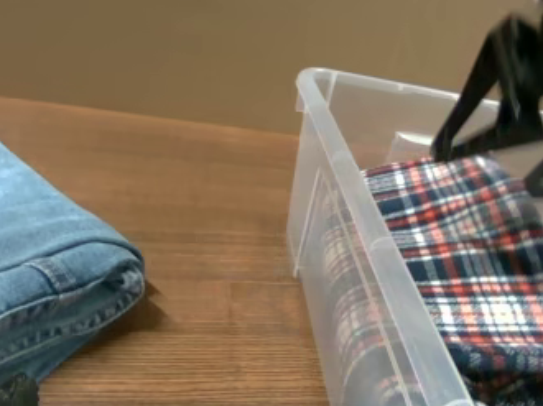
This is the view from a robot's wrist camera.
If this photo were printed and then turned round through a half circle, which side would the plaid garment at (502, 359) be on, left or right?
left
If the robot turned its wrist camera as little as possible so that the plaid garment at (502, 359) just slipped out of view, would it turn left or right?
left
